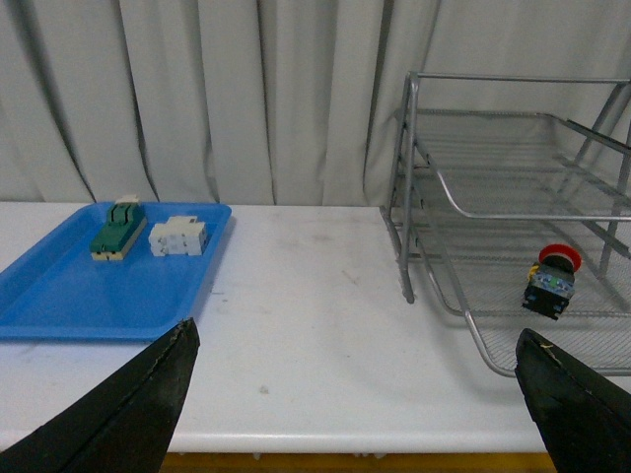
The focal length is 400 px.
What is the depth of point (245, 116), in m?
0.66
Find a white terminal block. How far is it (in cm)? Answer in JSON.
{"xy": [177, 236], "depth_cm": 60.0}
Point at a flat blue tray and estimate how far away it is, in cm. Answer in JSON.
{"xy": [59, 297], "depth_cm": 52.5}
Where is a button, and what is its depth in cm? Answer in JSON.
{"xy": [553, 280], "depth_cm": 36.3}
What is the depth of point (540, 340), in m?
0.09
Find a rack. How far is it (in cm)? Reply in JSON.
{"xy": [408, 198], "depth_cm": 53.8}
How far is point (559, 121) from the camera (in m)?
0.64
